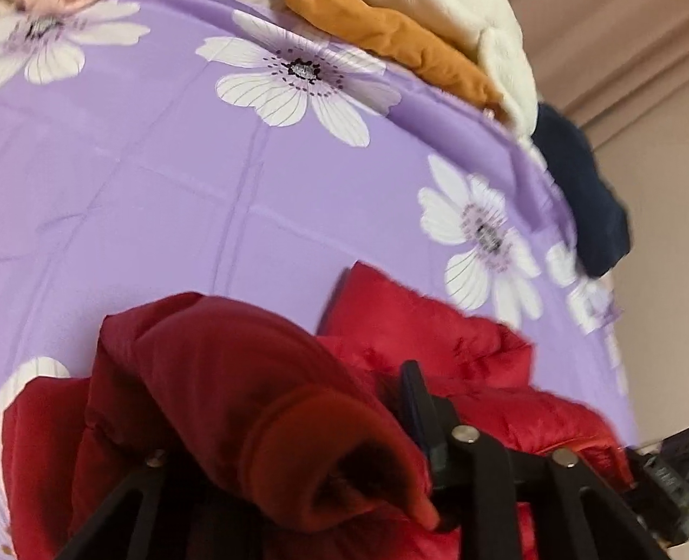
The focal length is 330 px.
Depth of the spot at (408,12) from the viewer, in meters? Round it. approximately 0.33 m
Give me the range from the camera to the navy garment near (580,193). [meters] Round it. approximately 0.48 m
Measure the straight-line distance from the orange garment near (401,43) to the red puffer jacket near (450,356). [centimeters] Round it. approximately 37 cm
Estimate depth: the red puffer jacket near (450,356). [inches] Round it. approximately 9 in
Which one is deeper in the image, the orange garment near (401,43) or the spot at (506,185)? the spot at (506,185)
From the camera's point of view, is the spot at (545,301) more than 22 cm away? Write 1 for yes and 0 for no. 1
